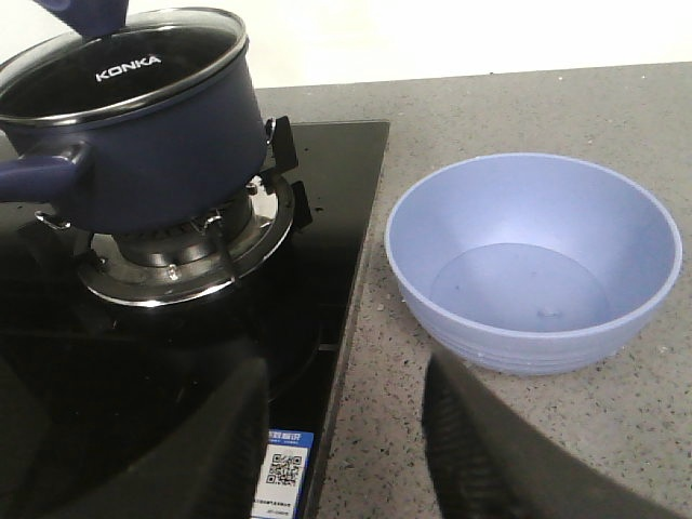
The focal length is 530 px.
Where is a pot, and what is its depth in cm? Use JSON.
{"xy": [133, 127], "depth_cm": 29.6}
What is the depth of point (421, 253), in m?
0.347
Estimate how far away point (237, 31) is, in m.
0.356
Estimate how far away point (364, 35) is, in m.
0.589
